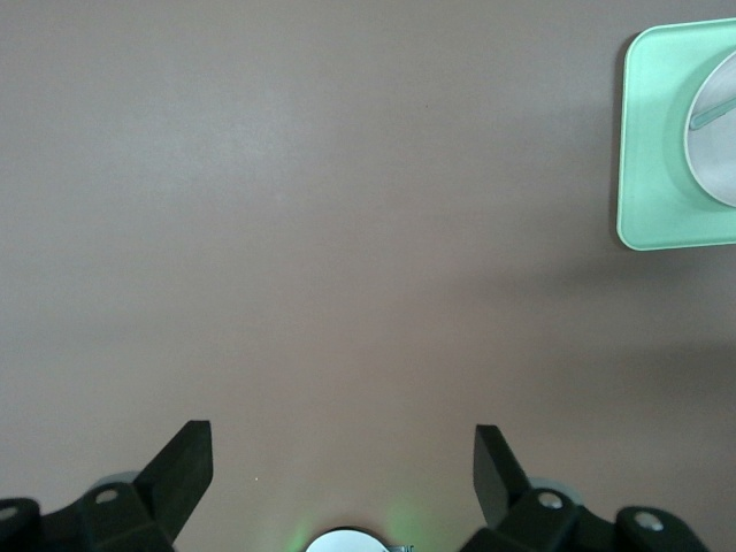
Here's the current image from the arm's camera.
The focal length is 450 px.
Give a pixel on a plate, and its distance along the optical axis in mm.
x=719, y=138, 545 mm
